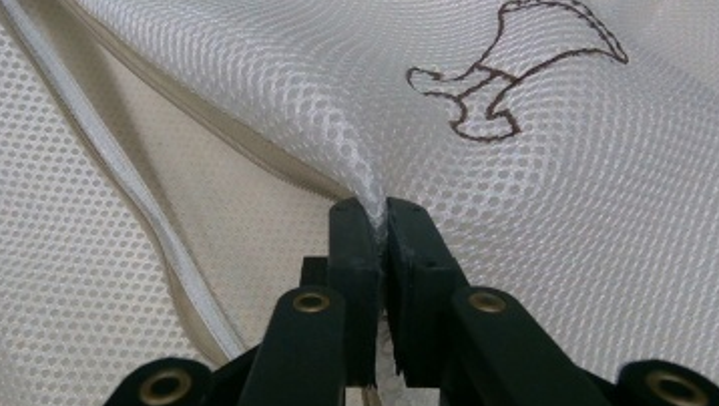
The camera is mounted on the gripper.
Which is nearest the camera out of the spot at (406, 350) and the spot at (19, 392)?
The spot at (406, 350)

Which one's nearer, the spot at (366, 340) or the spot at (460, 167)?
The spot at (366, 340)

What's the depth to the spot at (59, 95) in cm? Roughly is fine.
About 16 cm

